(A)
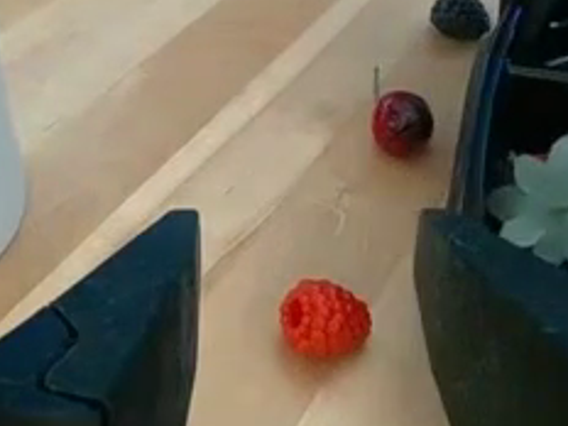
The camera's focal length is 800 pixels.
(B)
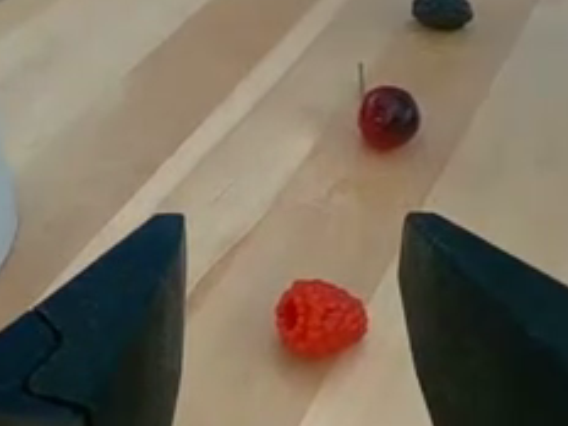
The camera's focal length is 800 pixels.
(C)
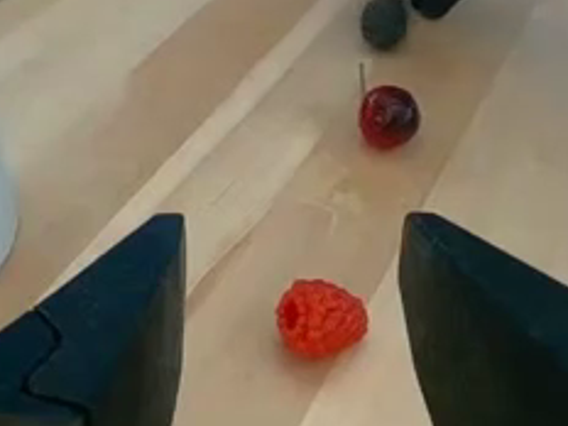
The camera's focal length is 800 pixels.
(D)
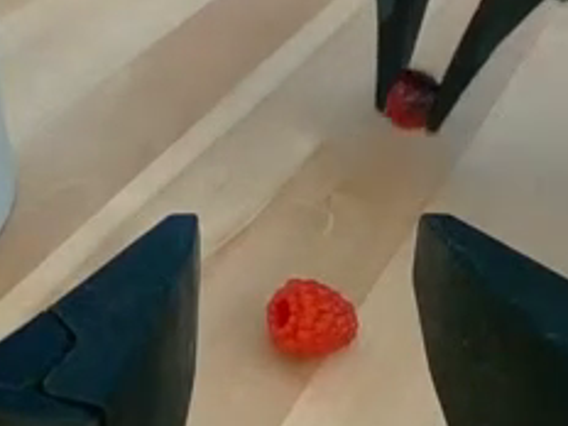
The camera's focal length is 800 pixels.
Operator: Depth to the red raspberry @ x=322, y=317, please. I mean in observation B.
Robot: Depth: 229mm.
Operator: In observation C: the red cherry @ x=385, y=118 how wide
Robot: I'd put it at 23mm.
